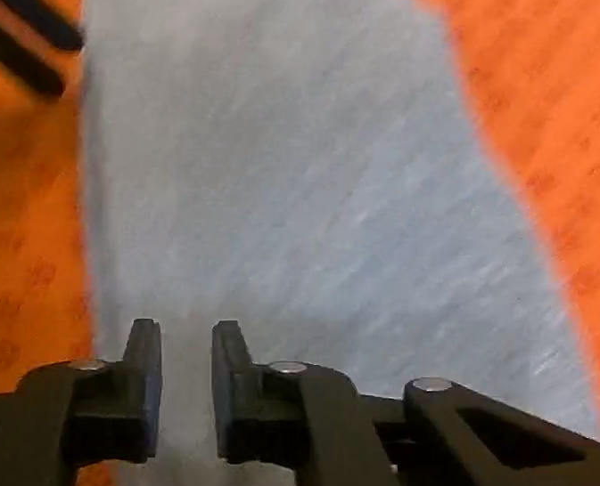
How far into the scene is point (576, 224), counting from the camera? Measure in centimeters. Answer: Around 23.9 centimeters.
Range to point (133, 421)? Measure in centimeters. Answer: Around 9.1 centimeters.
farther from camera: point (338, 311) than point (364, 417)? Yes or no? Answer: Yes.
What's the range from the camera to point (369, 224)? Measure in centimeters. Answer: Around 22.0 centimeters.
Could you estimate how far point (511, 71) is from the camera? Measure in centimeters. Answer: Around 28.7 centimeters.
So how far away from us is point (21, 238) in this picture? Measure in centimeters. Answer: Around 22.9 centimeters.
